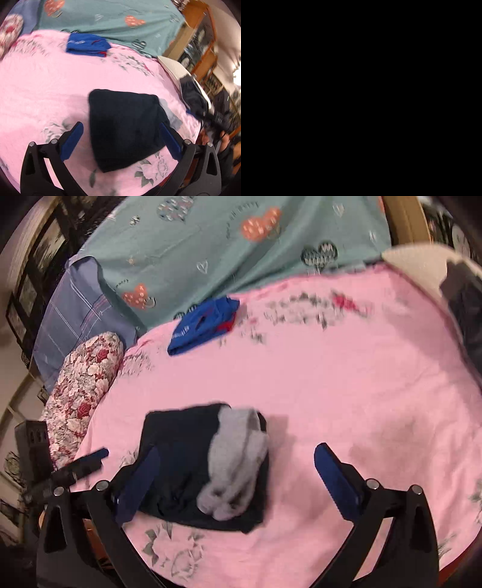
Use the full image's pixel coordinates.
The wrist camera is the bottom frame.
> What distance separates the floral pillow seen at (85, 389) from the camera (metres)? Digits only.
0.574
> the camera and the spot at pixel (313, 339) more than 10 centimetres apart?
yes
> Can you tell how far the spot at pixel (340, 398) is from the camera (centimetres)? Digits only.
23.4
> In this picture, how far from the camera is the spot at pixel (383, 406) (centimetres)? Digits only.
19.4
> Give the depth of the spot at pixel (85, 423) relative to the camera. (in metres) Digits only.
0.538
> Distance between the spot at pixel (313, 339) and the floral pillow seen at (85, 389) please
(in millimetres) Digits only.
825
